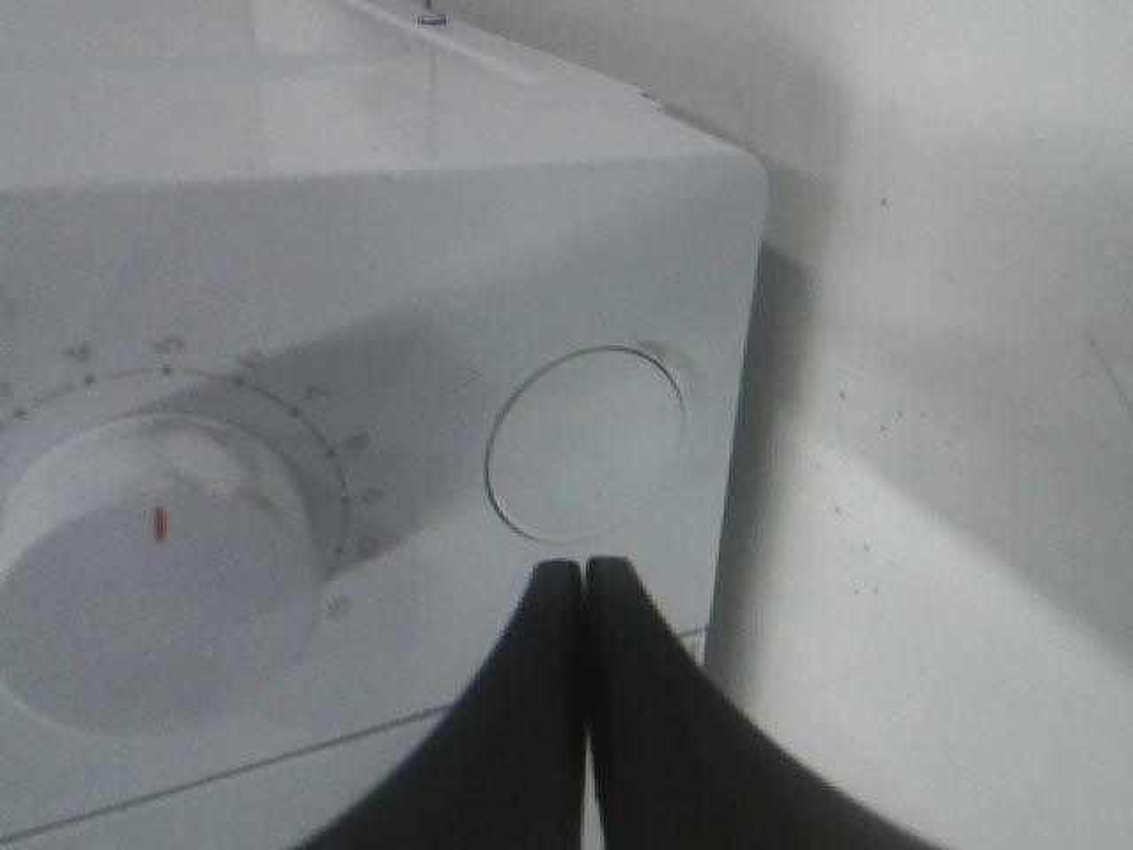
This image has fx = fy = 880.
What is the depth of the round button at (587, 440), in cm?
14.1
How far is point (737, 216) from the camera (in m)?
0.14
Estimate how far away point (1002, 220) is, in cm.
12.0
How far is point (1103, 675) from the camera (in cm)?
11.5
